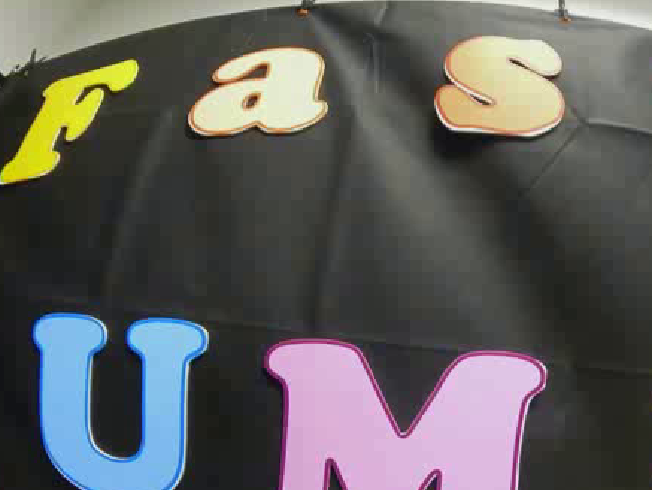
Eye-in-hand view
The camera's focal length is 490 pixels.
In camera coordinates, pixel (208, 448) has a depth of 545 mm.
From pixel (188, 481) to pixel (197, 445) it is 60 mm.
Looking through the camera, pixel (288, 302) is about 589 mm away.
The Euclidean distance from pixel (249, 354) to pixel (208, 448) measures 150 mm.
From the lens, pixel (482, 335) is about 527 mm away.
